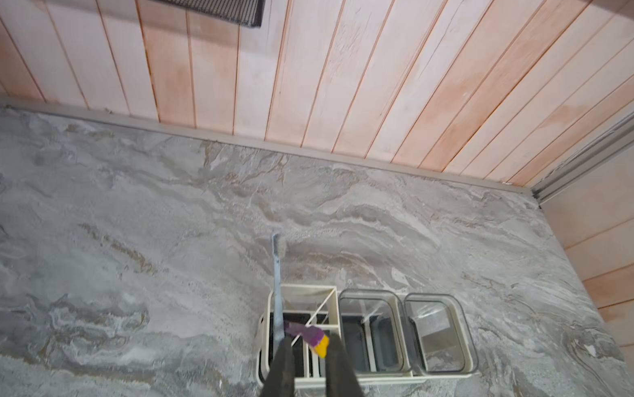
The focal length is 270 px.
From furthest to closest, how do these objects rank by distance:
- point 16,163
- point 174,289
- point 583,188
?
point 583,188
point 16,163
point 174,289

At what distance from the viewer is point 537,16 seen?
1.303 ft

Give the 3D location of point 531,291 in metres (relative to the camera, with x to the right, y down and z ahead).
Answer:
(0.386, 0.155, 0.506)

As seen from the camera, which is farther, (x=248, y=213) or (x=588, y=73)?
(x=588, y=73)

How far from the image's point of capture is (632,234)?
0.542m

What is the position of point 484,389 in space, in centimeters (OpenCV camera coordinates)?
(23.2, 24.8, 39.2)

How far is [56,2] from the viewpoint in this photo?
1.154 feet

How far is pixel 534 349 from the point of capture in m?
0.447

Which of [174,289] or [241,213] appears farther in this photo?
[241,213]

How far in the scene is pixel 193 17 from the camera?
1.236 ft

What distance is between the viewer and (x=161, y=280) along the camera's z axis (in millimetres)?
349

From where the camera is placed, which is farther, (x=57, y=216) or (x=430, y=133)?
(x=430, y=133)

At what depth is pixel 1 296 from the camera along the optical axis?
0.972 feet

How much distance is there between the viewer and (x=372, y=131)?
1.784ft

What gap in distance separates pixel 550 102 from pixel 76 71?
2.698ft

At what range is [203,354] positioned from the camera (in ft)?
1.055

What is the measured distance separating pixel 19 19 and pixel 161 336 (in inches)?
17.82

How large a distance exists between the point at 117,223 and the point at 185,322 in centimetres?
16.3

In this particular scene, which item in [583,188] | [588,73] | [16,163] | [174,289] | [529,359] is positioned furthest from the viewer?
[583,188]

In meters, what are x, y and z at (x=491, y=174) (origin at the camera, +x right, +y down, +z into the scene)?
(0.411, -0.054, 0.657)

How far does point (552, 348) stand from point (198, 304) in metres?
0.553

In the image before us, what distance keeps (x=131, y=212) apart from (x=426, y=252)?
47.5 cm

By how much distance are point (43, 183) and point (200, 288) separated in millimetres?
265
